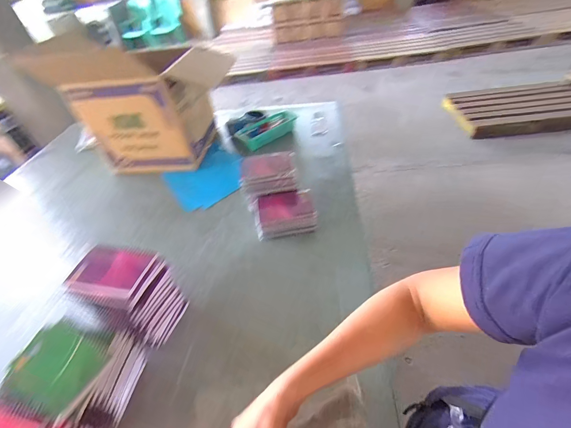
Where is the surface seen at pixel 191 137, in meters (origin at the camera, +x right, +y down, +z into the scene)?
(-0.294, -0.239, 0.879)

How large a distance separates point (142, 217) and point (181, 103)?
335 mm

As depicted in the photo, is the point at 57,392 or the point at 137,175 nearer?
the point at 57,392

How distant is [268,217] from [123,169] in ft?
1.964

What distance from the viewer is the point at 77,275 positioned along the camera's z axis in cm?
46.9

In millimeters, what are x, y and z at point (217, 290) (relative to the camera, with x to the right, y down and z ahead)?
(-143, 160, 588)

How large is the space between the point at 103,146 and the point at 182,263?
546 millimetres

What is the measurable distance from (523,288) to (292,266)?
1.330ft

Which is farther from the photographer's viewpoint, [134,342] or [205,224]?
[205,224]

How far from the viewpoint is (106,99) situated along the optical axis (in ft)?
2.530

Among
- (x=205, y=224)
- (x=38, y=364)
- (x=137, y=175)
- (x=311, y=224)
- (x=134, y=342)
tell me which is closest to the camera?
(x=38, y=364)

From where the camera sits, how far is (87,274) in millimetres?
465

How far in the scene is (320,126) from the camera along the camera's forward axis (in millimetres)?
1002

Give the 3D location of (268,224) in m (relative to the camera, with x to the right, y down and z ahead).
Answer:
(-0.038, 0.024, 0.631)

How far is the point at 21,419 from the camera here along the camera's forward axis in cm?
34.1

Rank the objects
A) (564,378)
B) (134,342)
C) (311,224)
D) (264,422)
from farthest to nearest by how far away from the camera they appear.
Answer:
(311,224) → (134,342) → (264,422) → (564,378)

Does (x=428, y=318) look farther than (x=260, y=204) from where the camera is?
No

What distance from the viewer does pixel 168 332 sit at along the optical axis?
0.521m

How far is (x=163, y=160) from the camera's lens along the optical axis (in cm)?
89.7

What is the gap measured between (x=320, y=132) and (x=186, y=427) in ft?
2.874

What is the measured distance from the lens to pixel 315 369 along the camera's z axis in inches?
12.09

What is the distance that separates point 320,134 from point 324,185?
315 millimetres

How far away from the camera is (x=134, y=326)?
0.458m
